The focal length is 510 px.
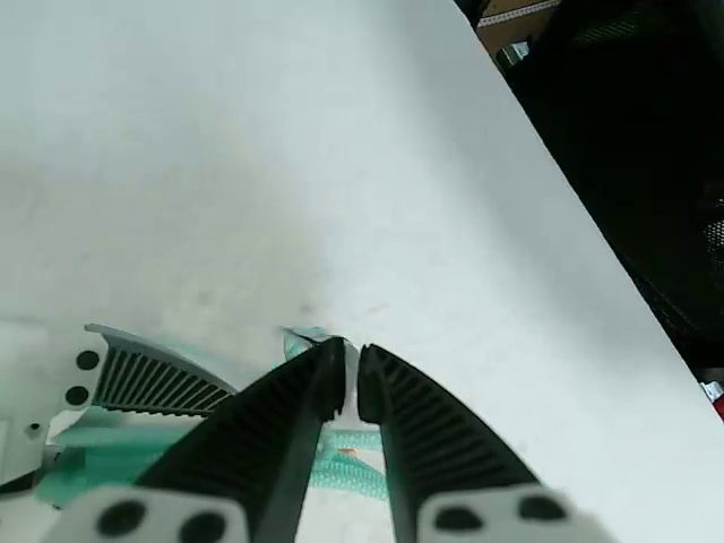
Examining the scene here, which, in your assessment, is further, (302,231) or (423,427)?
(302,231)

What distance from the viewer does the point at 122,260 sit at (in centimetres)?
33.1

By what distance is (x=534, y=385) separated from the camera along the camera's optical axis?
413 millimetres

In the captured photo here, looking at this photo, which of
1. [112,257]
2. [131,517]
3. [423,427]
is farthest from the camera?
[112,257]

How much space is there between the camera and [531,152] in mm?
461

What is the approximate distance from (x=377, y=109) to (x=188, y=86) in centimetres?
14.5

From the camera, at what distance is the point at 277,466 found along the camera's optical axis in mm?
89

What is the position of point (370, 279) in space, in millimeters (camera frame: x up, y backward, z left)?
(-6, -385, 2)

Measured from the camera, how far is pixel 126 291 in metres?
0.328

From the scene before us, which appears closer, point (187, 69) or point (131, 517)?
point (131, 517)

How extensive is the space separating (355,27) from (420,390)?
0.389 metres

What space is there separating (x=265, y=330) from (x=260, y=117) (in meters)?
0.160

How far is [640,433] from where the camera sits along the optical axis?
17.25 inches

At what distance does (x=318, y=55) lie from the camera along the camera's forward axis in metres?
0.410

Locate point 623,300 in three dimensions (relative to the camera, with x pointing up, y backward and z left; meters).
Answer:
(-0.026, -0.463, -0.227)

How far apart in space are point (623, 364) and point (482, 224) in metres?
0.177

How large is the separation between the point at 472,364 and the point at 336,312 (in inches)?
4.57

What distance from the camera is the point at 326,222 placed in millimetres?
384

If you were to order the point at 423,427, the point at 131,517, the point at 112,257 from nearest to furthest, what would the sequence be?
the point at 131,517 → the point at 423,427 → the point at 112,257

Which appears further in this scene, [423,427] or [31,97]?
[31,97]

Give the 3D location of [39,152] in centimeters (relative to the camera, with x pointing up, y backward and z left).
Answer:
(7.7, -32.7, 21.3)

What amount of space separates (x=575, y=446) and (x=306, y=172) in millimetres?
305

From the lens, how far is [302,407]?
10.8 centimetres
